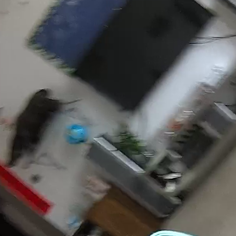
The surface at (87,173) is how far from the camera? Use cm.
Looks like 270.1 cm.
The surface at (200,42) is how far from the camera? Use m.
Roughly 2.286 m from the viewpoint.
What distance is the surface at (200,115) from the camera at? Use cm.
Around 229.7 cm.
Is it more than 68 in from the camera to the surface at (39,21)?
Yes
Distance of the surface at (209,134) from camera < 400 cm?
Yes
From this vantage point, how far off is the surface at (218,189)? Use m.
Somewhere near 1.957 m.
